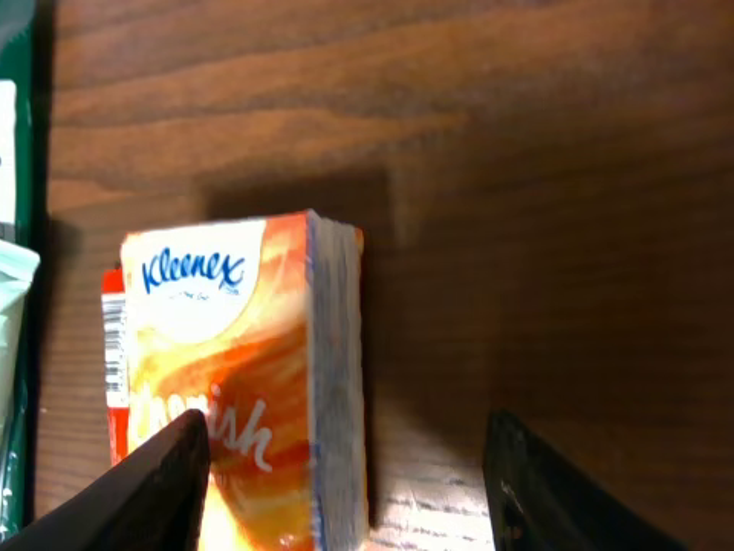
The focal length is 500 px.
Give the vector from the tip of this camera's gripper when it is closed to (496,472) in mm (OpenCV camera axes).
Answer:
(31, 5, 6)

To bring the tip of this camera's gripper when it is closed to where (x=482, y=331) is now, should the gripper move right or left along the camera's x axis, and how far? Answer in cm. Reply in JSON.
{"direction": "right", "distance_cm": 2.9}

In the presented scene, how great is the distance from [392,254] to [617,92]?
0.054m

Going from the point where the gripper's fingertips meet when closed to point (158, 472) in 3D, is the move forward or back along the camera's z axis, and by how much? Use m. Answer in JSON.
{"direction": "back", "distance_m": 0.018}

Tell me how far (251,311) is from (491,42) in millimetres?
74

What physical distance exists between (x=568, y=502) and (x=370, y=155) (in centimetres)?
7.9

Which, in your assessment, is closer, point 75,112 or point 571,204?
point 571,204

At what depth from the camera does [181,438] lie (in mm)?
85

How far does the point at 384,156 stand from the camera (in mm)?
114

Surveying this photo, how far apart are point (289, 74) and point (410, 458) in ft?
0.319

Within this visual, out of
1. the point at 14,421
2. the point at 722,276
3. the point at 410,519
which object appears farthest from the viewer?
the point at 14,421

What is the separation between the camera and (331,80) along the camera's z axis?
0.392ft

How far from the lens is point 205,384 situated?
0.096 m

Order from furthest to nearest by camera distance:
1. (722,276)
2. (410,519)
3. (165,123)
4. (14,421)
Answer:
1. (14,421)
2. (165,123)
3. (410,519)
4. (722,276)

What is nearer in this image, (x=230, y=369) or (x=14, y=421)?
(x=230, y=369)

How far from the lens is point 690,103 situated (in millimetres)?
90

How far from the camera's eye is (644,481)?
9.3 centimetres

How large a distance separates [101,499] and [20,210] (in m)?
0.133

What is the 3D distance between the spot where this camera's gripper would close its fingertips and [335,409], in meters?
0.009

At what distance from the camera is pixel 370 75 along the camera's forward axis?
0.115m

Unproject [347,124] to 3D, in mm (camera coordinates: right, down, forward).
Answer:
(-5, -36, 118)

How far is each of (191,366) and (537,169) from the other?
7.9 cm

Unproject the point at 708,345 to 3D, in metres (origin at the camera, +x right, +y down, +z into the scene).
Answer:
(0.059, 0.012, 0.089)

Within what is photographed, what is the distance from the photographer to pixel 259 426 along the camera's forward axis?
0.092m

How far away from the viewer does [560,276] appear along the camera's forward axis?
99 mm

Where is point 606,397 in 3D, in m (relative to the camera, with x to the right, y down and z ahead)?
(0.045, 0.023, 0.096)

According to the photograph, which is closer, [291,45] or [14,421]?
[291,45]
